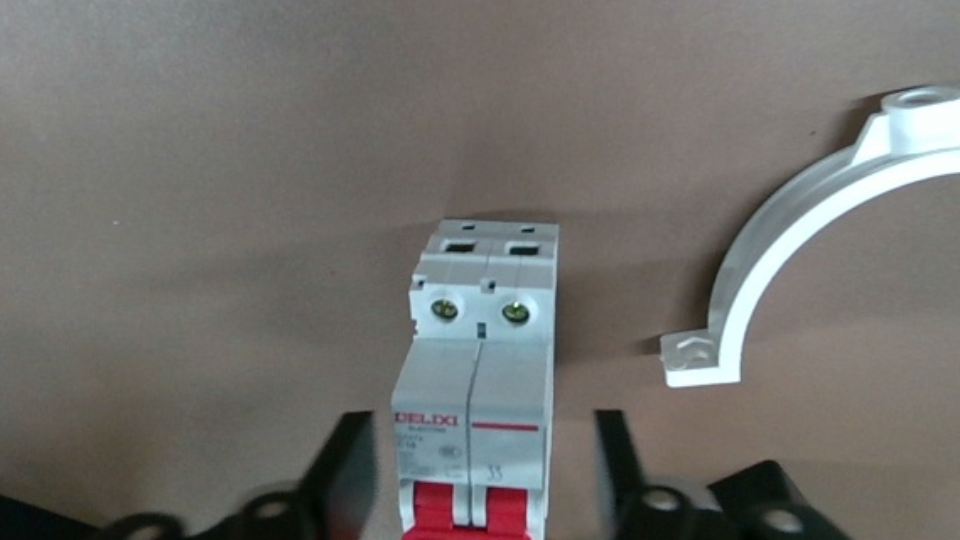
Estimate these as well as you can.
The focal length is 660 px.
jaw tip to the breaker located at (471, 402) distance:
0.023 m
